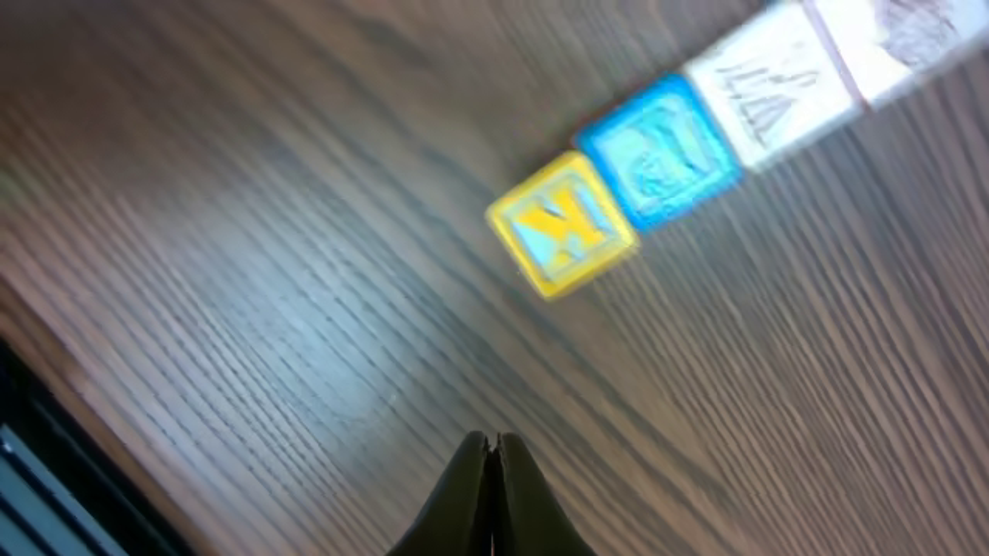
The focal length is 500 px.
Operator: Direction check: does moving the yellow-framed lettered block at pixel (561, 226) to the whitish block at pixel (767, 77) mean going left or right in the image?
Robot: Right
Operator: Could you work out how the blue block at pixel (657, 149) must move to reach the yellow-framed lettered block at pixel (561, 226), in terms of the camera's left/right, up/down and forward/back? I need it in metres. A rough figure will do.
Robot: Left: 0.02 m, then down: 0.02 m, then forward: 0.01 m
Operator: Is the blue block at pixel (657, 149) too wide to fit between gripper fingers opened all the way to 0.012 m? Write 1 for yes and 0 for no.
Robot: 1
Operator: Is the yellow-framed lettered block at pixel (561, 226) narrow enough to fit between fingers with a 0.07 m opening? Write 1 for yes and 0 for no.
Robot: 1
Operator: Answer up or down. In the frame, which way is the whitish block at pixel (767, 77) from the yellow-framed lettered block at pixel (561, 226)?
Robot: Up
